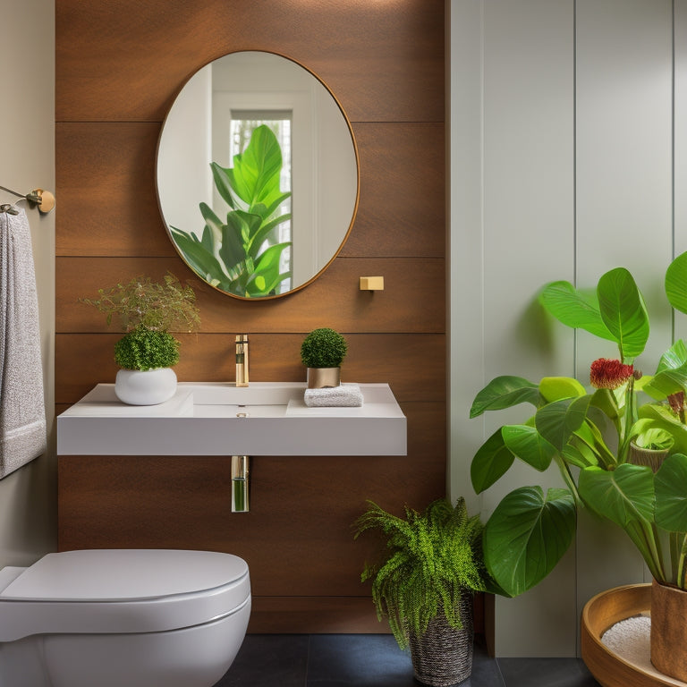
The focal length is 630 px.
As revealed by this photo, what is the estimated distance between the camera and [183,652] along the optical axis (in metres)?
1.41

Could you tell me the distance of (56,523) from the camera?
6.70 ft

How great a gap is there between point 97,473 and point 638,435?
1.59m

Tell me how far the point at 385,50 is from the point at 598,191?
0.79m

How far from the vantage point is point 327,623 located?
2.03 m

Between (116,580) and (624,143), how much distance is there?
6.03 ft

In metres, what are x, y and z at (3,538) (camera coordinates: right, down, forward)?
(-0.90, 0.52, 1.68)

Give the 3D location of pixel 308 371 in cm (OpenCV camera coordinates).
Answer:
(-10, 8, 187)

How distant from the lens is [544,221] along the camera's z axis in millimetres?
1894

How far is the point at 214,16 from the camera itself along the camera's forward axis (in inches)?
77.6

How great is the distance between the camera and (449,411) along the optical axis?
6.40ft

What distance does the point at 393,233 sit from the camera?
2.01 m

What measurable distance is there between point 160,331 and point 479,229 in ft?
3.27

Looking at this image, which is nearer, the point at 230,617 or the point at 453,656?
the point at 230,617

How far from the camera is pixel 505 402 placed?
1.64 metres

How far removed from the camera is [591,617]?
1684mm

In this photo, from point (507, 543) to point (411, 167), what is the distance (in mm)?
1156

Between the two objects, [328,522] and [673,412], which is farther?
[328,522]

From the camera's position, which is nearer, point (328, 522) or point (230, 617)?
point (230, 617)

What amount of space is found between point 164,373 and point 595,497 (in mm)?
1179

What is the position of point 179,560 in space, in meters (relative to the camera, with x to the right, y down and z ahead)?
(-0.42, 0.55, 1.61)
